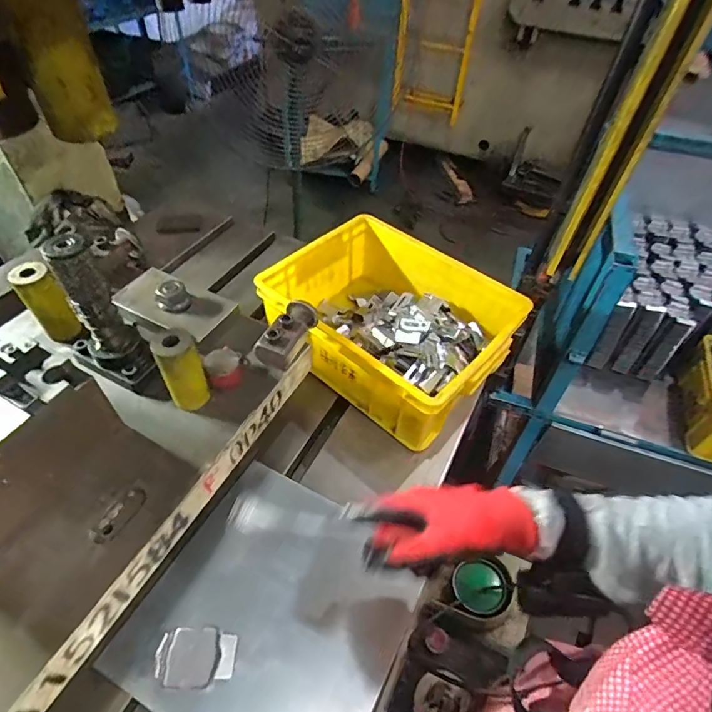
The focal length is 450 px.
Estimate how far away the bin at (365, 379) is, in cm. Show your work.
Edges: (305, 245), (482, 384)
Physical span ≈ 35.3 cm
Apparent span = sqrt((482 - 305)^2 + (384 - 245)^2) = 225 px
Depth = focal length * physical span / apparent span = 450 * 35.3 / 225 = 70.6 cm
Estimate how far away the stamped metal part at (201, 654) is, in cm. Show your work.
Edges: (153, 658), (236, 658)
Physical span ≈ 8.3 cm
Apparent span = 236 - 153 = 83 px
Depth = focal length * physical span / apparent span = 450 * 8.3 / 83 = 45.0 cm
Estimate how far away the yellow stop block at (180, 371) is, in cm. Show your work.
Edges: (167, 331), (198, 410)
Physical span ≈ 9.1 cm
Apparent span = sqrt((198 - 167)^2 + (410 - 331)^2) = 85 px
Depth = focal length * physical span / apparent span = 450 * 9.1 / 85 = 48.2 cm
